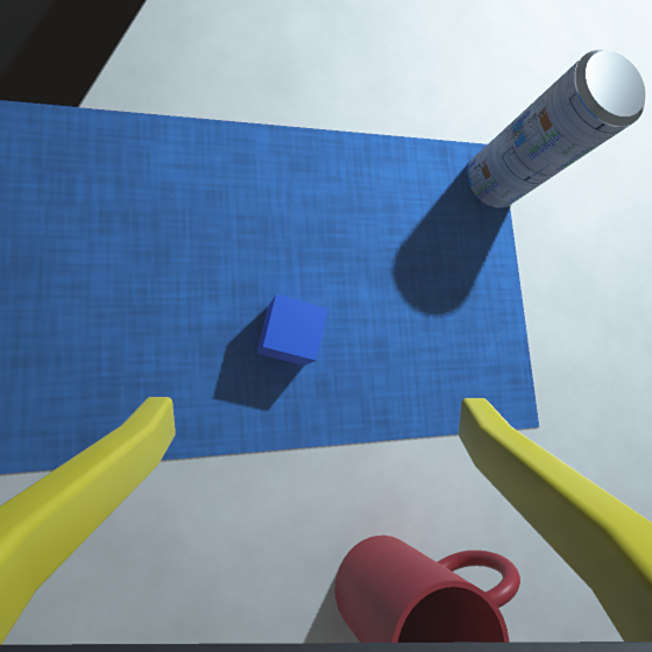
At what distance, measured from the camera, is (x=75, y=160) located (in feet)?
1.118

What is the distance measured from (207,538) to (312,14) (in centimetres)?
42.1

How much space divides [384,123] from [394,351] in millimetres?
194

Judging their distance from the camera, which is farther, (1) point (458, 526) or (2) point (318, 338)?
(1) point (458, 526)

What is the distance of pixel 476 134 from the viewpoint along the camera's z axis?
435mm

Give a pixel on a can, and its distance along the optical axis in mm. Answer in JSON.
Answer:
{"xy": [559, 128], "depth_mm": 320}

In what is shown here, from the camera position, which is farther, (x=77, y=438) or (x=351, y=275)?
(x=351, y=275)

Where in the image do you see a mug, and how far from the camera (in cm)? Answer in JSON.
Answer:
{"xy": [405, 578], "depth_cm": 27.0}

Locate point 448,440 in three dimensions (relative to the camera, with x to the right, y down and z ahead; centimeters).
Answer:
(9.5, 8.9, 37.7)

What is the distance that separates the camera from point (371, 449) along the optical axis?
14.19 inches

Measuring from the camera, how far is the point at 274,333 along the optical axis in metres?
0.318

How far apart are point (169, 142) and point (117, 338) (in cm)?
15.0

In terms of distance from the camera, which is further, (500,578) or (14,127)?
(500,578)

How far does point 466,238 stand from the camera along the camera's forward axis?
1.353 ft

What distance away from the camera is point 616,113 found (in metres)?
0.297

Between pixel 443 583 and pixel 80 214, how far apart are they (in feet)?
1.060

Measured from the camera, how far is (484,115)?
441 millimetres

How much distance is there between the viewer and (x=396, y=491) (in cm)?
36.0

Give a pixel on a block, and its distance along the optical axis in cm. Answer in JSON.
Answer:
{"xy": [292, 331], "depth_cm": 32.2}

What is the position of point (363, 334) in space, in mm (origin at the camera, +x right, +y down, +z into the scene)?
(29, 7, 373)
